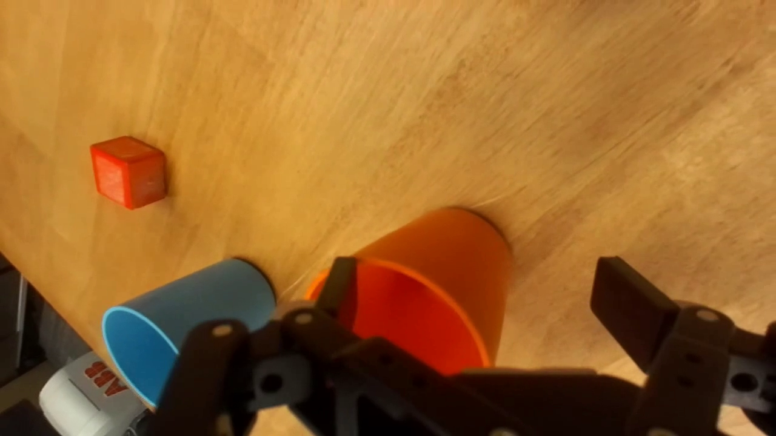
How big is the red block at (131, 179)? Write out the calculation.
Real size ≈ 5.0 cm
Endpoints: (124, 137), (137, 207)
Apparent size = sqrt((137 - 124)^2 + (207 - 137)^2) = 71 px
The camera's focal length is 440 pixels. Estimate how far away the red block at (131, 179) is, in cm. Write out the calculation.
Depth = focal length * real size / apparent size = 440 * 5.0 / 71 = 31.0 cm
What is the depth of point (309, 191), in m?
0.261
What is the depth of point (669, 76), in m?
0.161
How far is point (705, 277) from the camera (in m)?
0.181
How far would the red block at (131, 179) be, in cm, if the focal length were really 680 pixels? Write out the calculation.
Depth = focal length * real size / apparent size = 680 * 5.0 / 71 = 47.9 cm
